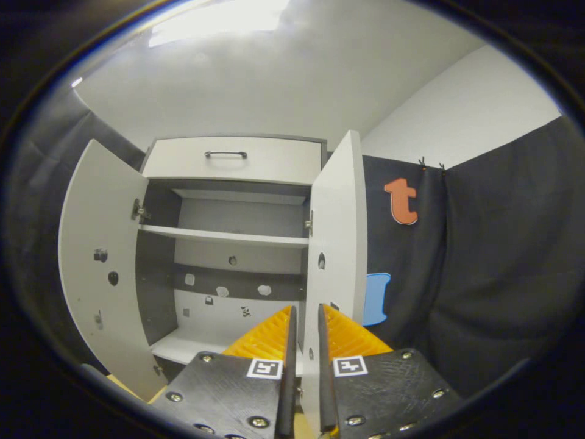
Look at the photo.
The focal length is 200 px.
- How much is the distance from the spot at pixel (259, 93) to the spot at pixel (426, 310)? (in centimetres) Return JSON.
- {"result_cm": 218.8}
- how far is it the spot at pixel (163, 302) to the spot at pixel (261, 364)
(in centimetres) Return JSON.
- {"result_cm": 69.2}
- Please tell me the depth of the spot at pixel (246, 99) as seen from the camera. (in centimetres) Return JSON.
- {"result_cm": 150.7}
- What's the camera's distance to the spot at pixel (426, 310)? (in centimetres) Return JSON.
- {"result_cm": 66.5}
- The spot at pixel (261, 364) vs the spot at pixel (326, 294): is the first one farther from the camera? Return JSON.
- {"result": false}
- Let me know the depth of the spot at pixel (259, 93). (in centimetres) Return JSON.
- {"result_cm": 144.2}
